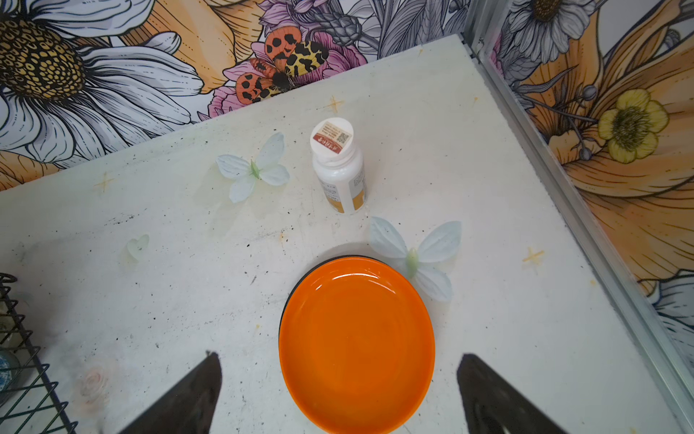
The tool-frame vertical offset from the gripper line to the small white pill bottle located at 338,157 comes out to 46 mm up.
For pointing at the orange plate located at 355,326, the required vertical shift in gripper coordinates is down.
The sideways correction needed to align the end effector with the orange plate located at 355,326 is 19 mm to the right.
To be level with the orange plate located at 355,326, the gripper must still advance 124 mm.
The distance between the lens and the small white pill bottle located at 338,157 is 205 mm.
